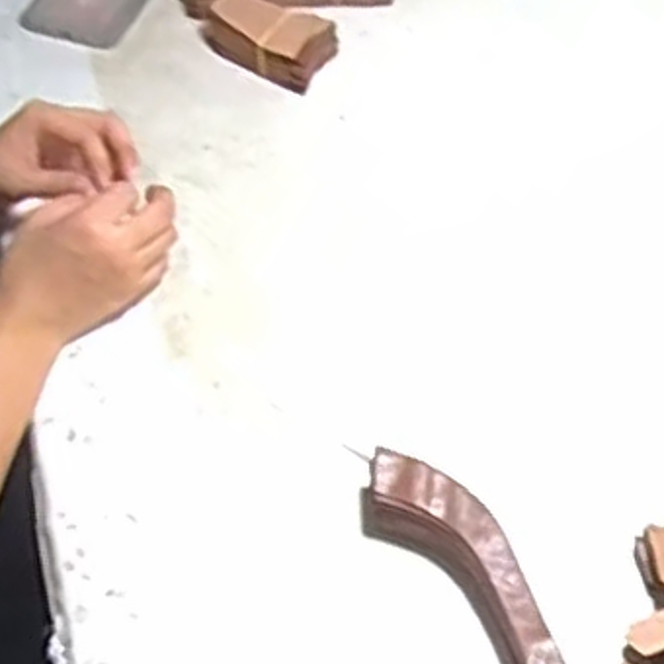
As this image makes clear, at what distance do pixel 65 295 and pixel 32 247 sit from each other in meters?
0.036

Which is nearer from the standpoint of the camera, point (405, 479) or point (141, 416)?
point (405, 479)

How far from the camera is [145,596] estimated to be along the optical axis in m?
0.652

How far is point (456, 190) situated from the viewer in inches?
35.20

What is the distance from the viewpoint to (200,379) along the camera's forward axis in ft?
2.452

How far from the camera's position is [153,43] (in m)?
0.963

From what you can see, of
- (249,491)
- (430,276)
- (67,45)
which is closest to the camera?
(249,491)

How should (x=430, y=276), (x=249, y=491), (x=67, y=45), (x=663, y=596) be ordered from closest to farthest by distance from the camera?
(x=663, y=596)
(x=249, y=491)
(x=430, y=276)
(x=67, y=45)

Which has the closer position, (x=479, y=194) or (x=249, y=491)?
(x=249, y=491)

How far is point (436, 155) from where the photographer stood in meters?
0.908

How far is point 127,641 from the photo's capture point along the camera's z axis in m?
0.633

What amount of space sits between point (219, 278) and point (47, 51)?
1.022 feet

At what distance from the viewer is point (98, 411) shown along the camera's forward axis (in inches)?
28.76

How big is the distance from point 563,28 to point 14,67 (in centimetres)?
45.8

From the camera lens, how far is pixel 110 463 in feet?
2.320

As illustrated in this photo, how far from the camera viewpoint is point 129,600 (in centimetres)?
65.0

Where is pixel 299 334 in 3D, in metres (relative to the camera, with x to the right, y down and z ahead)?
(-0.022, 0.002, 0.783)

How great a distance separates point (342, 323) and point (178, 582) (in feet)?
0.750

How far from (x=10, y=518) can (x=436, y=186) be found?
1.295 feet

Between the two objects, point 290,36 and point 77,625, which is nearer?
point 77,625

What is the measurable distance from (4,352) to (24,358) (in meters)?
0.013

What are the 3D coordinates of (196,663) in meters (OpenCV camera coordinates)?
(-0.074, 0.181, 0.624)

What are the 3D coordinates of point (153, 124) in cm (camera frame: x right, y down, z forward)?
(-13.4, -15.5, 88.9)
